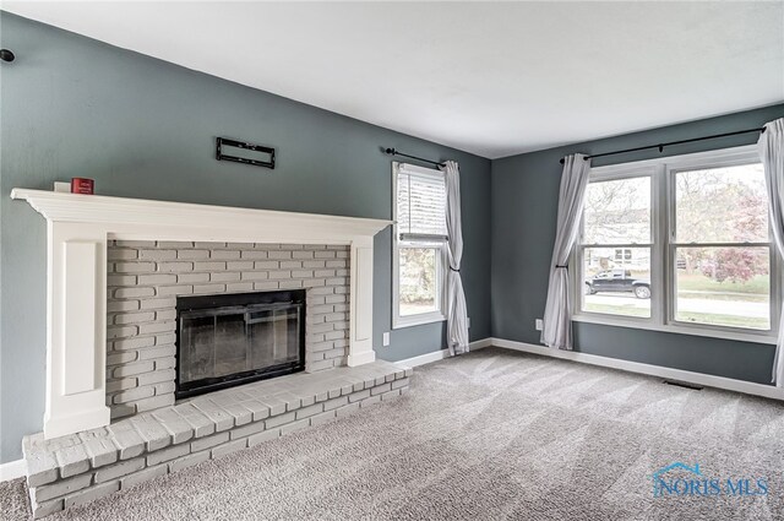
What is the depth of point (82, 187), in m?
2.221
